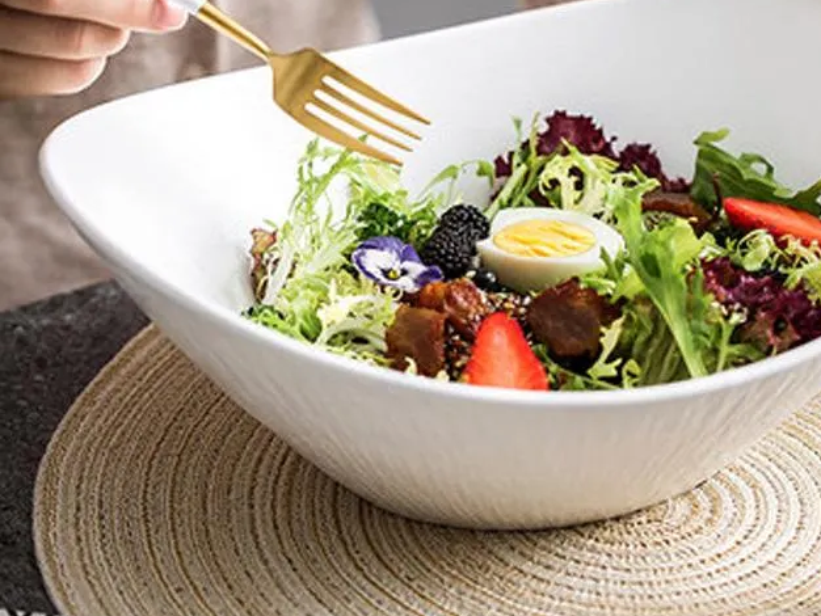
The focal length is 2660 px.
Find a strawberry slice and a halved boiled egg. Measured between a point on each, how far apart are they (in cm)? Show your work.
Strawberry slice: pixel (782, 222), depth: about 90.0 cm
Halved boiled egg: pixel (544, 247), depth: about 89.5 cm
Offset in the image plane: about 8.1 cm
Depth offset = 90.0 - 89.5 = 0.5 cm
Total distance = sqrt(offset in the image plane^2 + depth offset^2) = sqrt(8.1^2 + 0.5^2) = 8.1 cm
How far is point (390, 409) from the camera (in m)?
0.737
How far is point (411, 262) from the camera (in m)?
0.884
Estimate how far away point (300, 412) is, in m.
0.767
